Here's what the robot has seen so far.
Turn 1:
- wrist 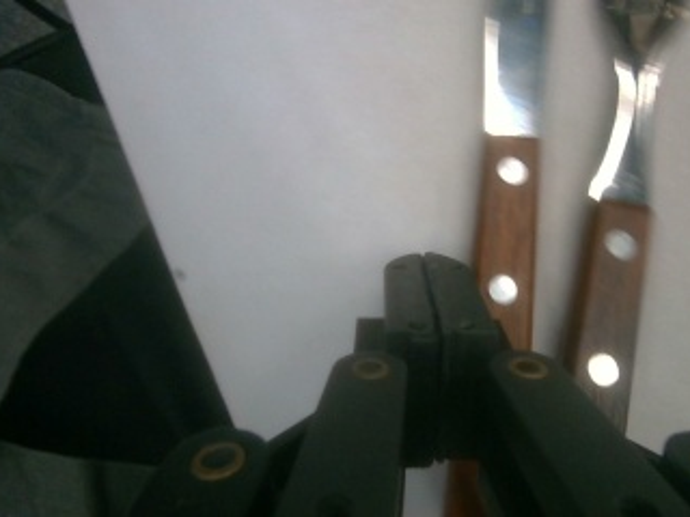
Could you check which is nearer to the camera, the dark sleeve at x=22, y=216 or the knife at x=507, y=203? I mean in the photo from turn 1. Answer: knife
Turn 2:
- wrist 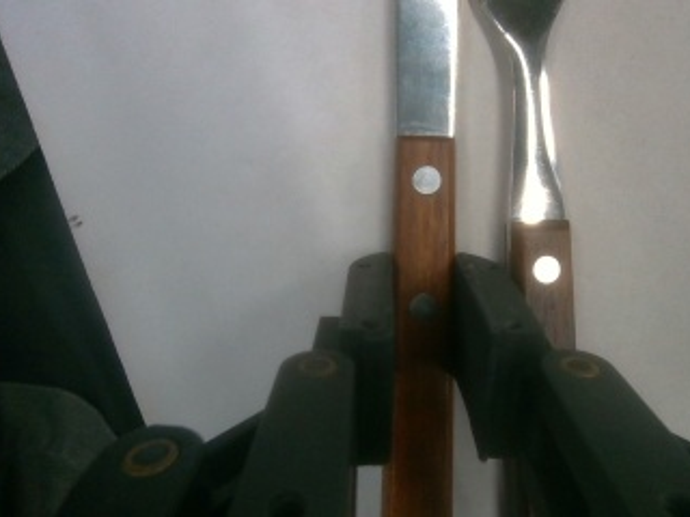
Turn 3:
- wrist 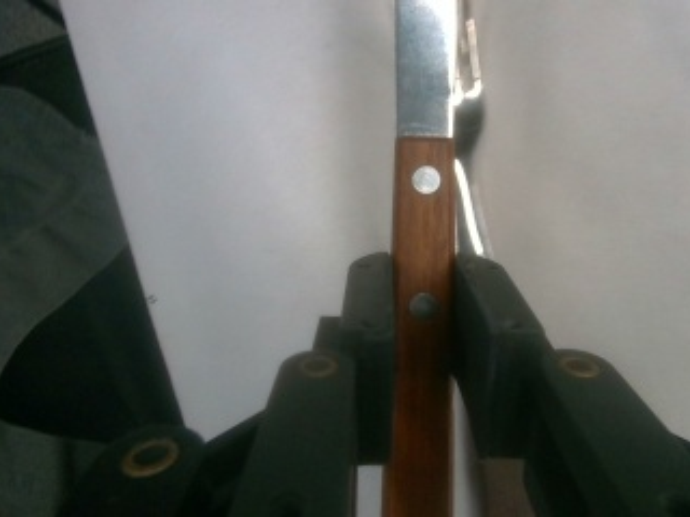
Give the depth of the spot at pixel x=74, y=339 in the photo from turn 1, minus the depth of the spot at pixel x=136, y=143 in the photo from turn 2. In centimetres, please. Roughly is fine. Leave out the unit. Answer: 5
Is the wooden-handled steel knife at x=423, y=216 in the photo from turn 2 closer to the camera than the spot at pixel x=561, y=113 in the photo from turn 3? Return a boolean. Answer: True
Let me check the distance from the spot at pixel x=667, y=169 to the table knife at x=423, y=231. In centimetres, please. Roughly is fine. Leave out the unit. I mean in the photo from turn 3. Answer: 11
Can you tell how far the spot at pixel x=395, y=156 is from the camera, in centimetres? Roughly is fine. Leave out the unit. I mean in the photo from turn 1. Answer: 12
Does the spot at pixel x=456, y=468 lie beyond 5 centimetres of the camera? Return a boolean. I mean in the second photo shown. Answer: True
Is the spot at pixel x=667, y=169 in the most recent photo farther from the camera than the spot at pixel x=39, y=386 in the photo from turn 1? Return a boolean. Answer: False
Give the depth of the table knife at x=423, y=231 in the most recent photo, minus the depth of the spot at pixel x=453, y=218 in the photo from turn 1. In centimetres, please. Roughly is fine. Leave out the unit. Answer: -3
